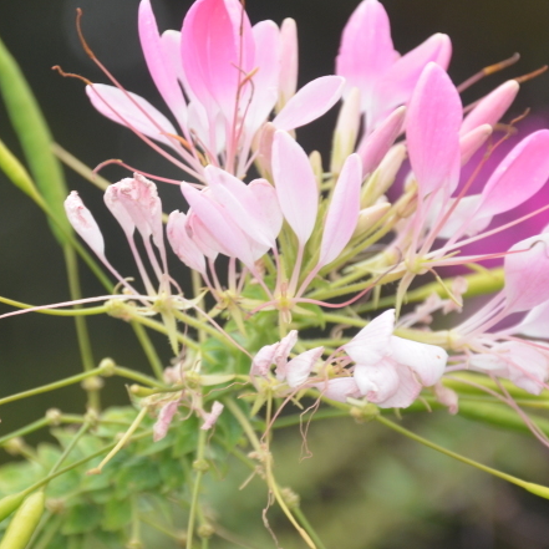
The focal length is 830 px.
Between the surface at 61,509 and the pink petal at 435,132, the lens is nearest to the pink petal at 435,132.
The image puts the surface at 222,105 at a depth of 0.190 meters.
From the viewpoint of this photo, the pink flower at 218,84 is 0.186 meters away.
The vector from the pink flower at 218,84 to the pink petal at 435,132 has a length of 0.048 meters.
The surface at 244,339 has a depth from the camera of 0.201 meters.
The segment joining the surface at 222,105 and the surface at 61,509 has a length of 0.102 meters.
The z-distance from the camera to the surface at 150,463 is 0.205 meters.
